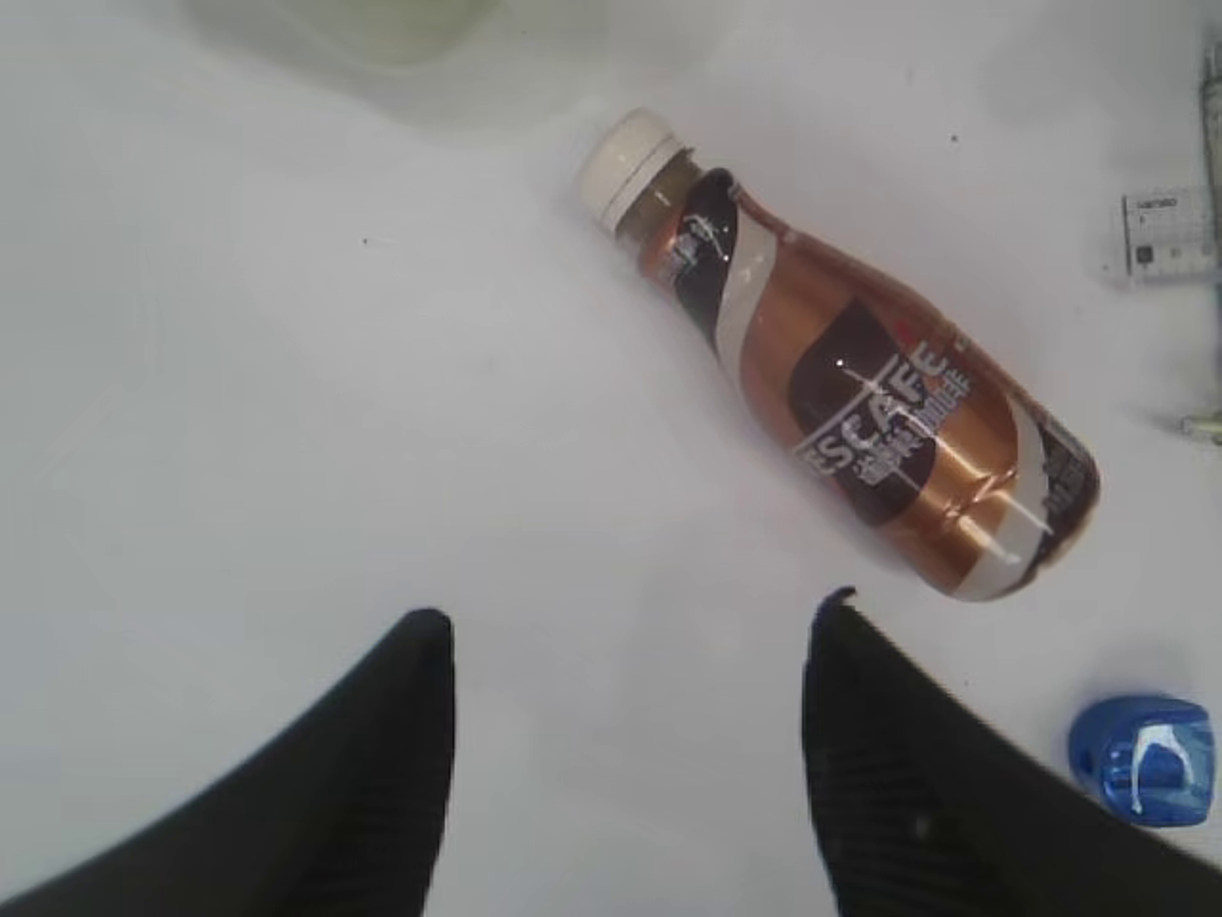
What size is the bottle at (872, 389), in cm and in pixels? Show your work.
Physical size ≈ 16.1 cm
Edges: (606, 139), (1053, 559)
Apparent size = sqrt((1053 - 606)^2 + (559 - 139)^2) = 613 px
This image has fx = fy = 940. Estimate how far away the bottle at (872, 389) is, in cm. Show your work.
Depth = focal length * physical size / apparent size = 940 * 16.1 / 613 = 24.7 cm
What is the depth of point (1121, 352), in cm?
29.8
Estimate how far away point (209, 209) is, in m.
0.287
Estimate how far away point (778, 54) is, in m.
0.293
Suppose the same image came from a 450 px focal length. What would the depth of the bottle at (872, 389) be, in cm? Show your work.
Depth = focal length * physical size / apparent size = 450 * 16.1 / 613 = 11.8 cm
